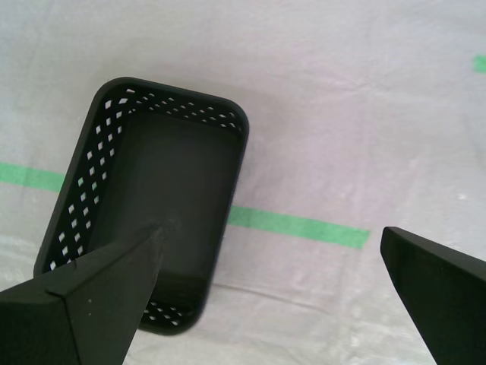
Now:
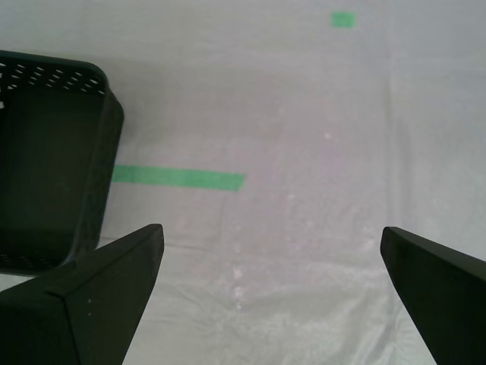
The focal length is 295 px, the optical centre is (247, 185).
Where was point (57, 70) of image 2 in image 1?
[189, 102]
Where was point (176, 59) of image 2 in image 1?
[301, 94]
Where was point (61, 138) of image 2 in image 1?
[176, 169]
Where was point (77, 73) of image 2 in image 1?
[209, 107]
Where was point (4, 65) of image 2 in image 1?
[133, 91]
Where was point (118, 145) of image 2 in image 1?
[235, 184]
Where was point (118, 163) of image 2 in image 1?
[233, 204]
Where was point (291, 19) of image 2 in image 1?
[429, 60]
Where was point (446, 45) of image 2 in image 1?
out of view
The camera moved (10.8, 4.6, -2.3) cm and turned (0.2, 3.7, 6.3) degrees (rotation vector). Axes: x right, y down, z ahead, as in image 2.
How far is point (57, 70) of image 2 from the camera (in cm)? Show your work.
Match in image 1: (189, 102)
Lens distortion: small
Corrected for the turn = (189, 102) rotated by (-0.2, -3.7, -6.3) degrees = (160, 110)
Parallax in x = 160 - 57 = 103 px
Pixels from centre = 160 - 247 = -87 px
Depth = (focal length · move right - pixels from centre · move ahead) / parallax = (295 · 10.8 - (-87) · (-2.3)) / 103 = (3186 - 200.1) / 103 = 2985.9 / 103 = 29.0 cm
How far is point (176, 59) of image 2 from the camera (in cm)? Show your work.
Match in image 1: (301, 94)
Lens distortion: small
Corrected for the turn = (301, 94) rotated by (-0.2, -3.7, -6.3) degrees = (271, 92)
Parallax in x = 271 - 176 = 95 px
Pixels from centre = 271 - 247 = 24 px
Depth = (focal length · move right - pixels from centre · move ahead) / parallax = (295 · 10.8 - 24 · (-2.3)) / 95 = (3186 - (-55.2)) / 95 = 3241.2 / 95 = 34.1 cm
